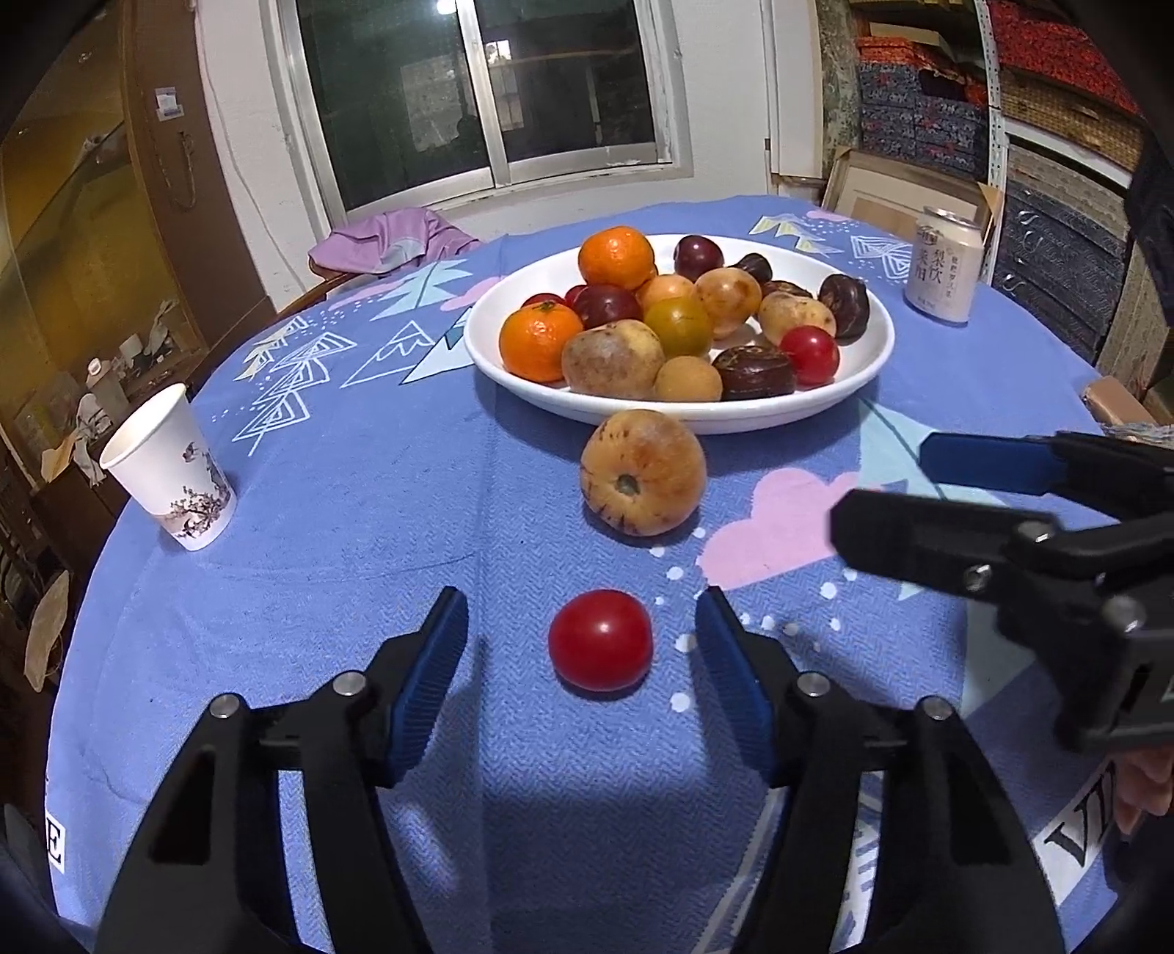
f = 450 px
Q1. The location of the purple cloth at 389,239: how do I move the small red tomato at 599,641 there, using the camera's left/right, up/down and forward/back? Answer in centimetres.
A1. Left 45.4 centimeters; up 61.6 centimeters; forward 76.7 centimeters

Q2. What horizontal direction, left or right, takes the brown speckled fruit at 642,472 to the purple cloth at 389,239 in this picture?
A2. Left

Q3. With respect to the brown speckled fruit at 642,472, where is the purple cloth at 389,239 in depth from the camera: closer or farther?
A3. Farther

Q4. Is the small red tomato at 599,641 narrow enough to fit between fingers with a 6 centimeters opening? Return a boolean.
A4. True

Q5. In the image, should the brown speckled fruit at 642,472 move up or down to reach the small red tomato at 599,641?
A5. Down

